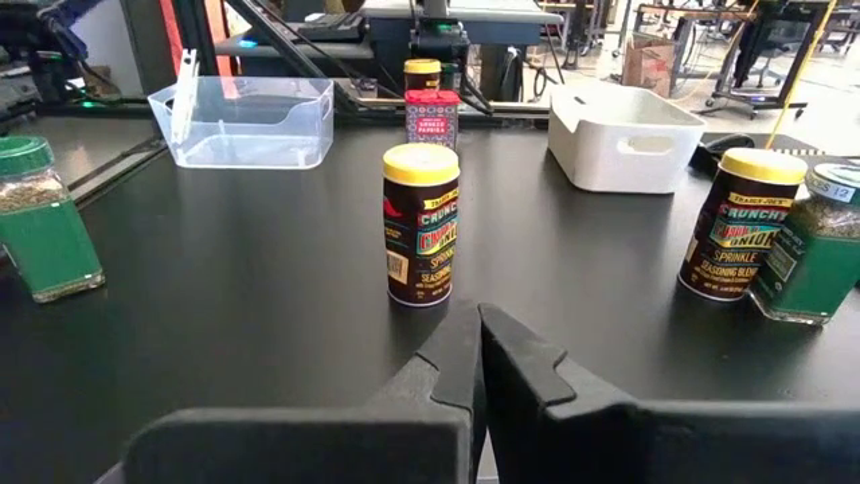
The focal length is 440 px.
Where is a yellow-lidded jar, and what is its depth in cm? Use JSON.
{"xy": [419, 163], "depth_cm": 27.6}
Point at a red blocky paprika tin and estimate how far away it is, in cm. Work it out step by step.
Position in the image: (432, 105)
Edge pixels: (406, 119), (457, 119)
Span in pixels = 457 - 406 = 51 px
True span ≈ 6.6 cm
Depth = focal length * true span / span in pixels = 440 * 6.6 / 51 = 56.9 cm
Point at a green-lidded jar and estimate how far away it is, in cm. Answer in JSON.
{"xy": [46, 241], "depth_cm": 30.1}
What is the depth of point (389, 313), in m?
0.324
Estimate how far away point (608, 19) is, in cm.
426.3
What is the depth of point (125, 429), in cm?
23.3
